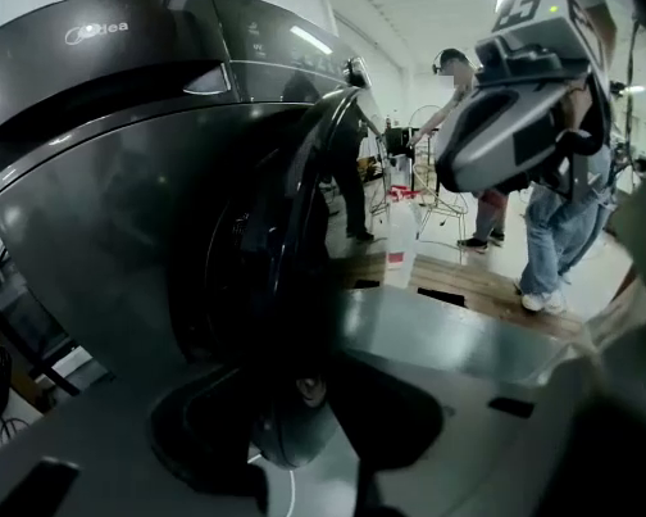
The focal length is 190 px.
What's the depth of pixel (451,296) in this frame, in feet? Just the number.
3.1
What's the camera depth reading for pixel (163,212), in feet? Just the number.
0.4
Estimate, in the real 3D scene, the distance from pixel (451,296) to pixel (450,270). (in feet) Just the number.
1.2
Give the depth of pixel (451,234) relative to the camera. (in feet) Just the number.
6.2
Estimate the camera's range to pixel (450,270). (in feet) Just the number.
4.1
